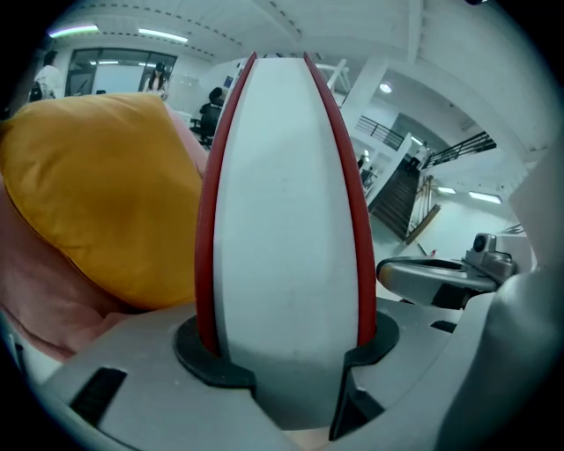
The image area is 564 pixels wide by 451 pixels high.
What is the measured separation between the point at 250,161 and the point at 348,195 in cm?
5.3

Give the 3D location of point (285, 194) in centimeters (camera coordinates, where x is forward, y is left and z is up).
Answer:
(6.1, -0.1, 1.5)

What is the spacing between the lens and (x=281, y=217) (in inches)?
2.33

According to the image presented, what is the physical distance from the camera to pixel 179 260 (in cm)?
20.1

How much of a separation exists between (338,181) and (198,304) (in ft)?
0.309

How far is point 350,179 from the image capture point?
6.3cm

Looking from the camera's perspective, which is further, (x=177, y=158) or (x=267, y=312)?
(x=177, y=158)

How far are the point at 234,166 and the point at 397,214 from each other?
4458 mm

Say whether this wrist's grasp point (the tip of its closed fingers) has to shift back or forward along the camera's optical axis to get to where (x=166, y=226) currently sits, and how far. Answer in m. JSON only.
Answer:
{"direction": "forward", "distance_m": 0.076}

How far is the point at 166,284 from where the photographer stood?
16.3 cm

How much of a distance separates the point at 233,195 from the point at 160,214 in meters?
0.214

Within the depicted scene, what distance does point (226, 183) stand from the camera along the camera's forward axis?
64mm

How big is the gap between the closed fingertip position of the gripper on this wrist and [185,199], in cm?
27.9

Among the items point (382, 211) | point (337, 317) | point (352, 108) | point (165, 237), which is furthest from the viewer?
point (382, 211)

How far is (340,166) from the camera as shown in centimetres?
6.5

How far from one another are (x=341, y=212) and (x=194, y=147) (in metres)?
0.521

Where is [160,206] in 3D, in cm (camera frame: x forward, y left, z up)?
(17.7, 20.9, 3.2)

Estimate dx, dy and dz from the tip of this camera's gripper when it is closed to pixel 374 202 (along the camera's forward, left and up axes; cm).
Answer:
(299.0, -236.1, 67.5)

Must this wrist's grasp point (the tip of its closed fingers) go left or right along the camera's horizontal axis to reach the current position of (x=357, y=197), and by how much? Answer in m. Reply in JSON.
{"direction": "right", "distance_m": 0.028}

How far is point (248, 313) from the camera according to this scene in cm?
5.3

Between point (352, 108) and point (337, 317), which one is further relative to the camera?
point (352, 108)

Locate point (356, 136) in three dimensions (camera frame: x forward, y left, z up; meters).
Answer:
(4.902, -3.251, 4.043)

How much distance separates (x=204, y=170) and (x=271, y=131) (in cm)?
45.9

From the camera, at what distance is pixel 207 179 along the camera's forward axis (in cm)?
6.6

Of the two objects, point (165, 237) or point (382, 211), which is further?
point (382, 211)

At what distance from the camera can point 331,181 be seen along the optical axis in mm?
63

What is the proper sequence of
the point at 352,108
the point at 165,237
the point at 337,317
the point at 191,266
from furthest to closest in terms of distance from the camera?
the point at 352,108 → the point at 191,266 → the point at 165,237 → the point at 337,317
